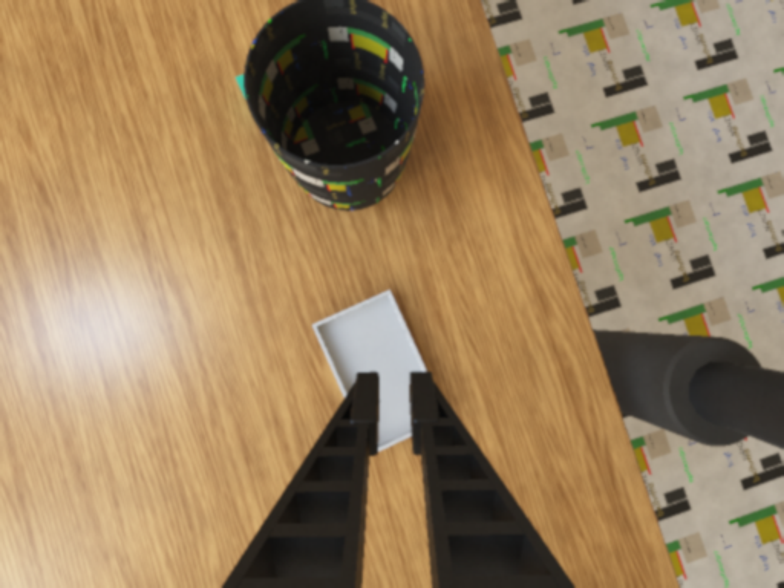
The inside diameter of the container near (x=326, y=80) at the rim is 103 millimetres.
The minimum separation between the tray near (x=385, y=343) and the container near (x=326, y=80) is 73 millimetres.
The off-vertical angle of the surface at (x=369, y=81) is 4 degrees.
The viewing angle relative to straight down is 4 degrees.
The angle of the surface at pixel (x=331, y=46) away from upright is 1 degree.
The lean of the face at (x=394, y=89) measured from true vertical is 3 degrees.
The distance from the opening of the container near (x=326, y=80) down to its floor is 108 millimetres.
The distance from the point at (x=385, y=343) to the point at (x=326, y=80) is 217 millimetres.
